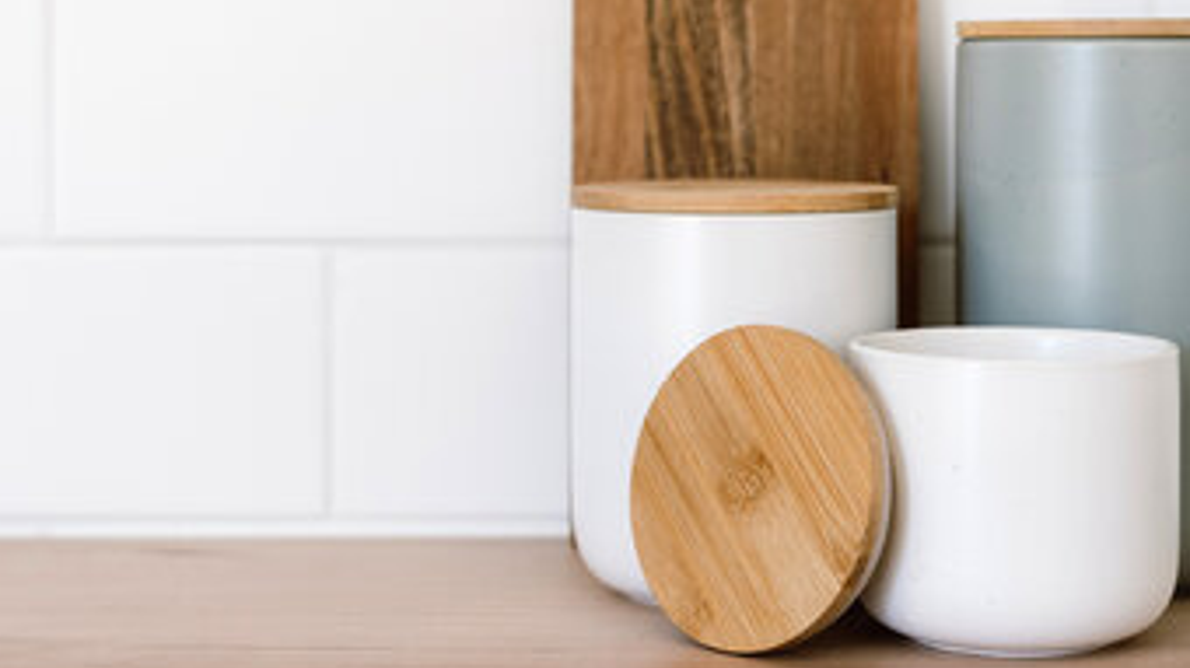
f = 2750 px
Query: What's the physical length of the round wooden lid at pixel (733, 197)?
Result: 9.8cm.
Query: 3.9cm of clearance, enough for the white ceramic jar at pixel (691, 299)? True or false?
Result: False.
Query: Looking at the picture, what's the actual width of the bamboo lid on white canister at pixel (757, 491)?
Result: 9.7cm.
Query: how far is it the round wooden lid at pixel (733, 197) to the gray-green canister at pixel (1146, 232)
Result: 13.5cm.
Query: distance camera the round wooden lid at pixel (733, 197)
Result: 84.0cm.
